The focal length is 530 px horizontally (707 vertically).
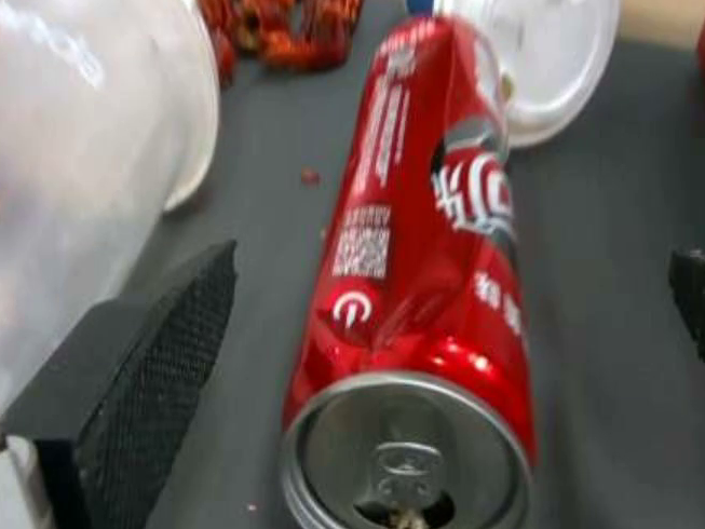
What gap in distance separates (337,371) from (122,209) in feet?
0.275

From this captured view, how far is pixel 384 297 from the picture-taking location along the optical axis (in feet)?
0.376

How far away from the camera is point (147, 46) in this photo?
16.1 cm

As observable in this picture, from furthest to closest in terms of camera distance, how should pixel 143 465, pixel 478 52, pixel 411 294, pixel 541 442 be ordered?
pixel 478 52
pixel 541 442
pixel 411 294
pixel 143 465

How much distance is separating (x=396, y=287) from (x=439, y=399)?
2.3cm

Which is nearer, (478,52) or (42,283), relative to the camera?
(42,283)

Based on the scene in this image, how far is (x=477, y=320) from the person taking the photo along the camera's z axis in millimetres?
108

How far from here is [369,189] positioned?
14.0 cm

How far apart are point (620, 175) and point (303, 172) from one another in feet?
0.483

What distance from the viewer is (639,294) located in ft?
0.608

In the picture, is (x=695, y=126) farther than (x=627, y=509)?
Yes

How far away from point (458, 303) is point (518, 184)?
5.42 inches

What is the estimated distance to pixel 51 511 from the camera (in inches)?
2.88

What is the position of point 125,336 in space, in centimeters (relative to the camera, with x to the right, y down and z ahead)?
(-3.6, 0.9, 8.9)

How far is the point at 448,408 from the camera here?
10.2 cm

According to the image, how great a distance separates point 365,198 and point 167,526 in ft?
0.262

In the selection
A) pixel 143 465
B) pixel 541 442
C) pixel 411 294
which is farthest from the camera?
pixel 541 442

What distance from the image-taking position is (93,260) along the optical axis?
14.5cm

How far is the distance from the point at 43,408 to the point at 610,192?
221 mm

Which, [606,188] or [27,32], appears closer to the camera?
[27,32]

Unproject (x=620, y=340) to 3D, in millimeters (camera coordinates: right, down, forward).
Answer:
(92, 20, 172)

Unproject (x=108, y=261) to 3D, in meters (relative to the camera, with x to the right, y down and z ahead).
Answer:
(-0.067, -0.001, 0.152)

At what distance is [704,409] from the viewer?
154mm
